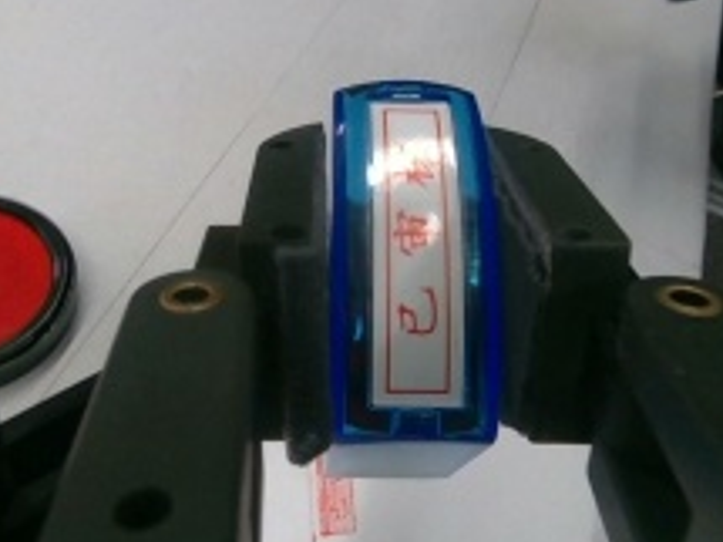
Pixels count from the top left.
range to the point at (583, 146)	34.4 cm
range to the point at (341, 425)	8.6 cm
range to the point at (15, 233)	23.3 cm
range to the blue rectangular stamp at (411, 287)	8.1 cm
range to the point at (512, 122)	34.2 cm
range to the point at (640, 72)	39.0 cm
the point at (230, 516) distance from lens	5.2 cm
